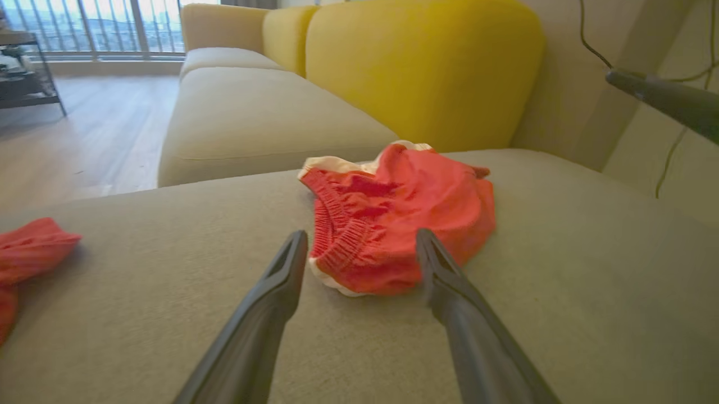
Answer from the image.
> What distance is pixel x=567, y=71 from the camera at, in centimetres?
64.7 cm
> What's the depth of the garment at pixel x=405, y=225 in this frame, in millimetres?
233 mm
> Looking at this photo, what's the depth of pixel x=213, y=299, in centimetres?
20.2 cm
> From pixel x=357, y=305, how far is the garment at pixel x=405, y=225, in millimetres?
76 mm
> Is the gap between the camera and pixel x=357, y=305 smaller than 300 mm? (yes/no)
yes
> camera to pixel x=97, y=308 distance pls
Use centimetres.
18.6 cm
